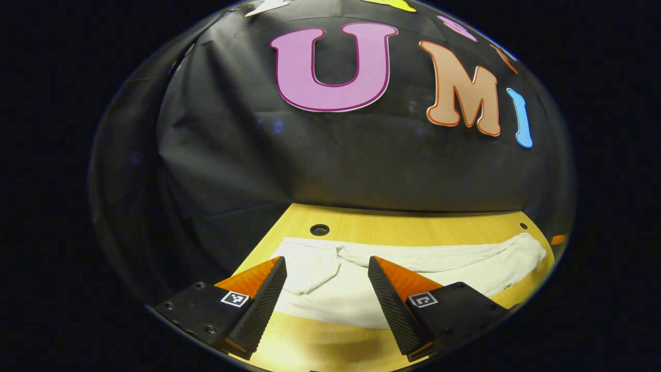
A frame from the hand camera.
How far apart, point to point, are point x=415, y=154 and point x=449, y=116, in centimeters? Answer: Estimated: 12.1 centimeters.
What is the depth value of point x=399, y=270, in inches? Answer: Approximately 3.9 inches.
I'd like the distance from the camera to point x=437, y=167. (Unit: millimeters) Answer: It's 301 millimeters away.
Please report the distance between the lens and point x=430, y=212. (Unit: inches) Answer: Maybe 15.5 inches.
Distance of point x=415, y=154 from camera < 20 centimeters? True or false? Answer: False.
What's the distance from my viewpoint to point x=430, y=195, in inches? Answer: It's roughly 13.8 inches from the lens.
